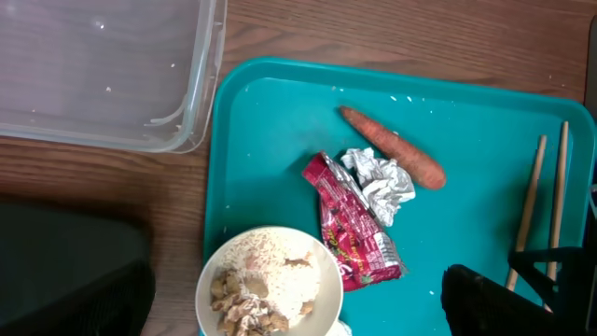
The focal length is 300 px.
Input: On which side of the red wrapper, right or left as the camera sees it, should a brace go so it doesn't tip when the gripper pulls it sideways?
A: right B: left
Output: B
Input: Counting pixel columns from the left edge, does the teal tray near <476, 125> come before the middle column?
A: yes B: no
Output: B
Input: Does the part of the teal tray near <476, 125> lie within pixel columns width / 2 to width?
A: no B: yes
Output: B
